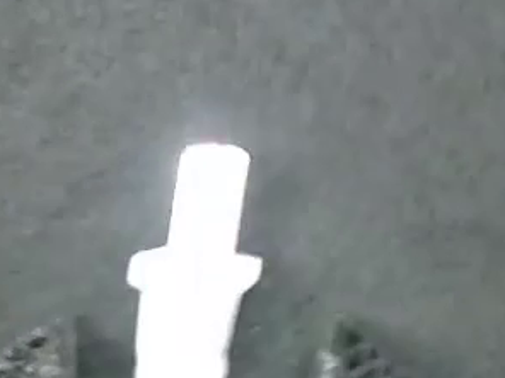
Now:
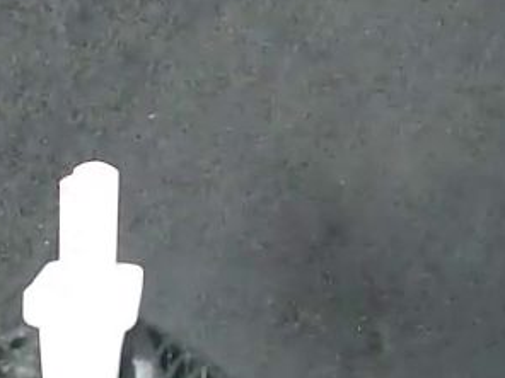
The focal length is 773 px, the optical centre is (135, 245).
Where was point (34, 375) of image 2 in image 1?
moved
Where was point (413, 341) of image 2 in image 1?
out of view
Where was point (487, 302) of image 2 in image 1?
out of view
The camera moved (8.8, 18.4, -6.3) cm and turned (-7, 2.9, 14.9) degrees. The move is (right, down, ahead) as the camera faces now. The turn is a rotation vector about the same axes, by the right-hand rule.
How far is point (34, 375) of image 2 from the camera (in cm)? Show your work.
Same point in image 1: it moved, so can't triangulate
Depth ≈ 11.8 cm
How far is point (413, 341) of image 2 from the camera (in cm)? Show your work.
Same point in image 1: out of view, so can't triangulate
Depth ≈ 23.4 cm
